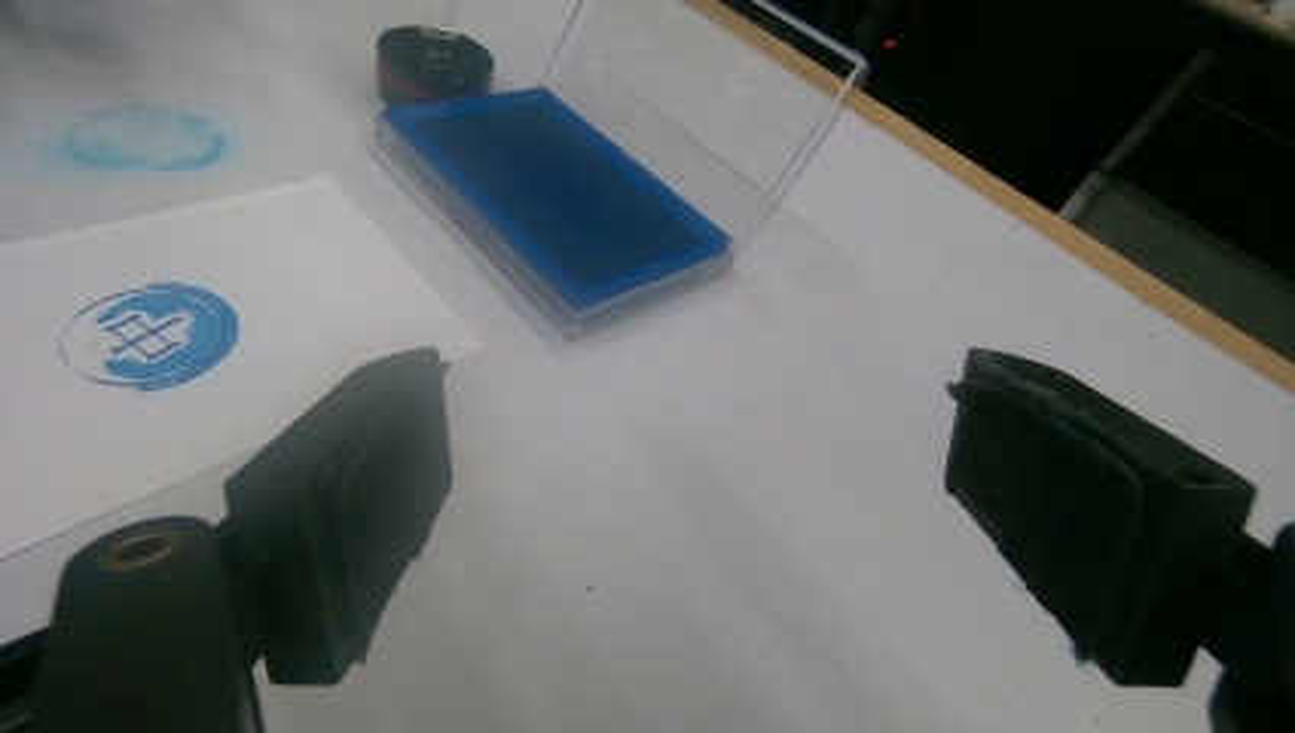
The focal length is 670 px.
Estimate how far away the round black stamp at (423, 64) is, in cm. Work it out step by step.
Physical span ≈ 5.1 cm
Edge pixels: (377, 64), (493, 64)
Span in pixels = 493 - 377 = 116 px
Distance = focal length × physical span / span in pixels = 670 × 5.1 / 116 = 29.5 cm
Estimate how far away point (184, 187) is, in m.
0.235
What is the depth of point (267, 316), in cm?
20.6
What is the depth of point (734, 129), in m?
0.289
